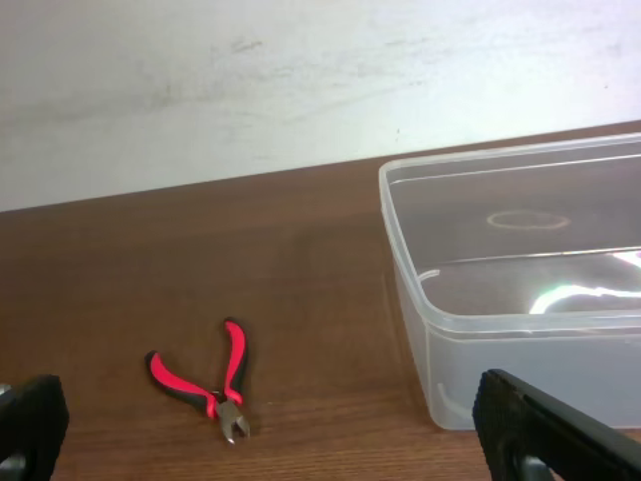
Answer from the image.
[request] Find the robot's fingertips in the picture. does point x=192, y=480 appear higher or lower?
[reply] Point x=192, y=480 is lower in the picture.
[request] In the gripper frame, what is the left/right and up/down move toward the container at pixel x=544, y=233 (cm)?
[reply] The alignment correction needed for the container at pixel x=544, y=233 in the end effector's frame is 22.7 cm to the right and 8.1 cm down.
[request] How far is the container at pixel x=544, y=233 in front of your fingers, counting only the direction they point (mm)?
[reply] Depth-wise, along the approach, the container at pixel x=544, y=233 lies in front of the fingers by 259 mm.
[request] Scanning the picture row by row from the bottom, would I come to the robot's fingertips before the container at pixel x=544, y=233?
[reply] Yes.
